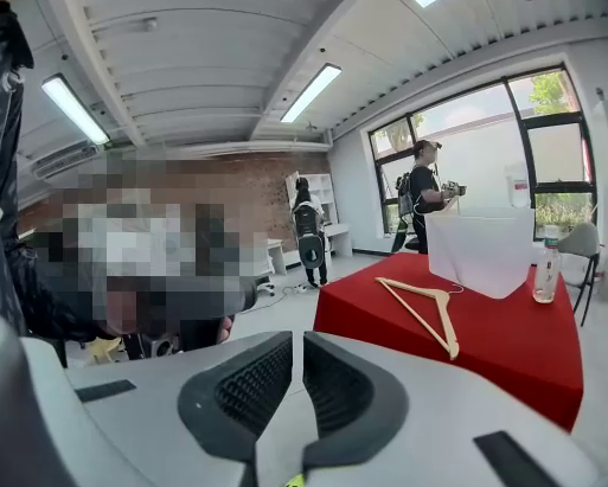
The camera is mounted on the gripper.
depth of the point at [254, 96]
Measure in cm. 207.3 cm
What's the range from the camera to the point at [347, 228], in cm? 392.1 cm
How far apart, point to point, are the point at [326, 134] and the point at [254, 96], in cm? 213.8 cm
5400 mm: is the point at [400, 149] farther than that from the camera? no
